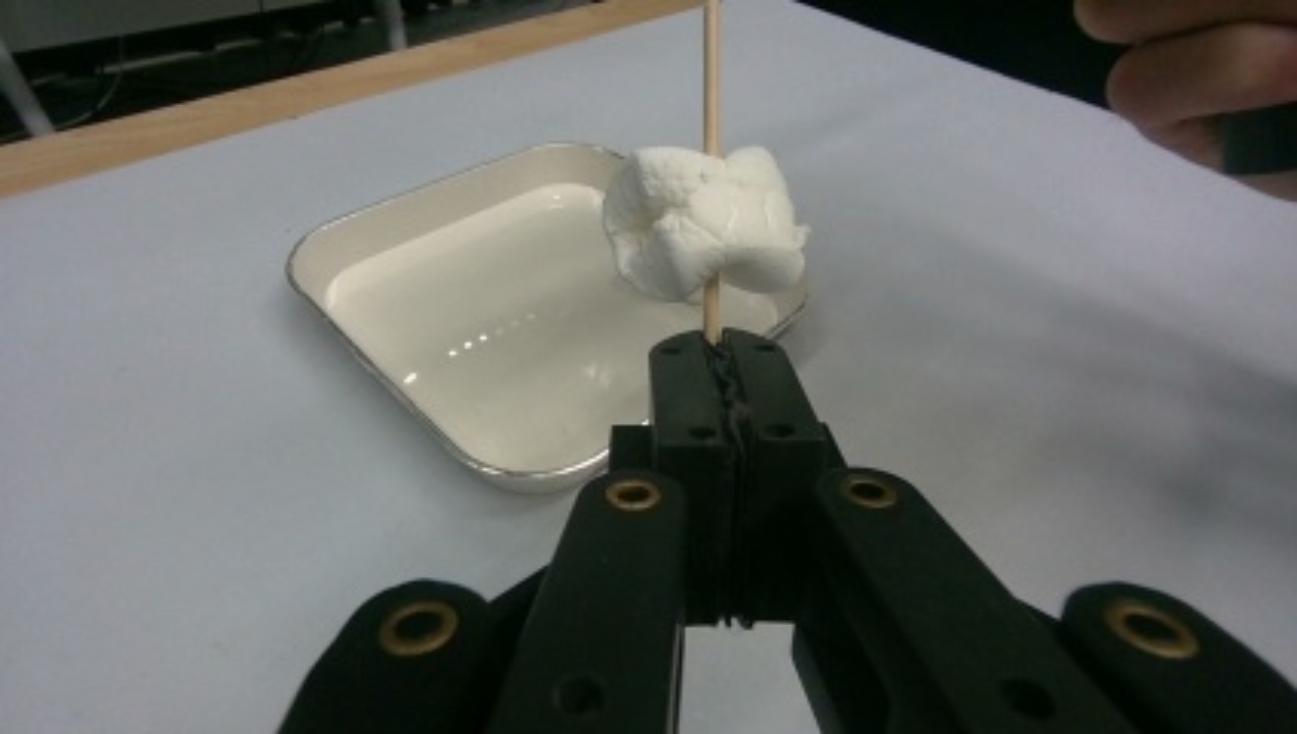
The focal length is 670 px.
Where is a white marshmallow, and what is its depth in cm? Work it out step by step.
Position in the image: (698, 221)
Edge pixels: (705, 157), (705, 279)
Apparent span = 279 − 157 = 122 px
Actual span ≈ 2.7 cm
Distance from the camera = focal length × actual span / apparent span = 670 × 2.7 / 122 = 14.8 cm
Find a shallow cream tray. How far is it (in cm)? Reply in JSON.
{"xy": [460, 282], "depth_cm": 25.8}
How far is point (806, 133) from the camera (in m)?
0.38
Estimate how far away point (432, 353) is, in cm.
23.1
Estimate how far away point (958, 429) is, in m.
0.23
